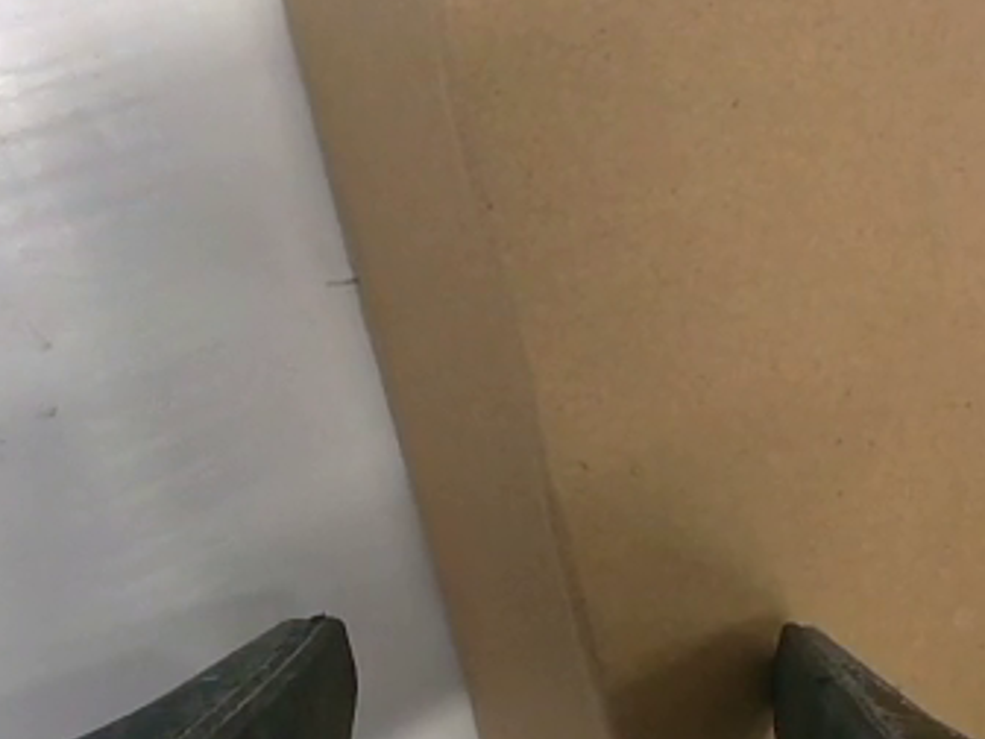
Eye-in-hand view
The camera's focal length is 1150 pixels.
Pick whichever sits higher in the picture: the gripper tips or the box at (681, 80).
the box at (681, 80)
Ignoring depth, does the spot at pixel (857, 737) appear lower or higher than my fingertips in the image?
lower
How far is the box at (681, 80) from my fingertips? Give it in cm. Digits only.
6.9
